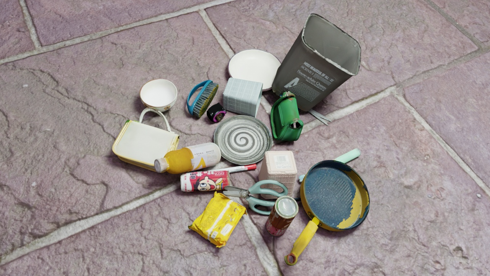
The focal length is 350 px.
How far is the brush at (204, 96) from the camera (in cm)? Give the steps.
Opposite edges: (210, 80), (190, 114)
Actual size parallel to the image plane ≈ 12.7 cm
Apparent size = √((210 − 190)² + (114 − 80)²) = 39 px
Distance from the camera = focal length × actual size ÷ apparent size = 350 × 12.7 ÷ 39 = 114.0 cm
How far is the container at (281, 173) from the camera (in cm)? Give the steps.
Opposite edges: (275, 150), (275, 198)
Actual size parallel to the image plane ≈ 13.0 cm
Apparent size = 198 − 150 = 48 px
Distance from the camera = focal length × actual size ÷ apparent size = 350 × 13.0 ÷ 48 = 94.8 cm
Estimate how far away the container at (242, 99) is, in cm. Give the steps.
Opposite edges: (222, 93), (260, 100)
Actual size parallel to the image plane ≈ 12.2 cm
Apparent size = √((260 − 222)² + (100 − 93)²) = 39 px
Distance from the camera = focal length × actual size ÷ apparent size = 350 × 12.2 ÷ 39 = 109.5 cm
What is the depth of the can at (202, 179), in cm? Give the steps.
Opposite edges: (180, 182), (229, 180)
Actual size parallel to the image plane ≈ 13.5 cm
Apparent size = √((229 − 180)² + (182 − 180)²) = 49 px
Distance from the camera = focal length × actual size ÷ apparent size = 350 × 13.5 ÷ 49 = 96.4 cm
